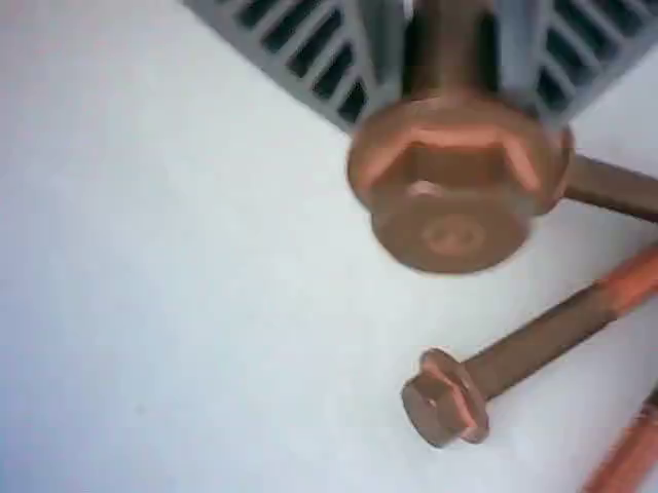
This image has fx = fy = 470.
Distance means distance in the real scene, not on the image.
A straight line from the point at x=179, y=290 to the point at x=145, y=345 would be 38 millimetres long.
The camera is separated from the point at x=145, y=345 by 244 millimetres.
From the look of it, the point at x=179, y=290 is 234 millimetres from the camera.
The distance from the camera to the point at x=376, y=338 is 220 millimetres.
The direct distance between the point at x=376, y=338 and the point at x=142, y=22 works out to 177 millimetres.
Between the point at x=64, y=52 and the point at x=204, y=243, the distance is 108 millimetres.
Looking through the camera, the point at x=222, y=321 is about 233 millimetres away.
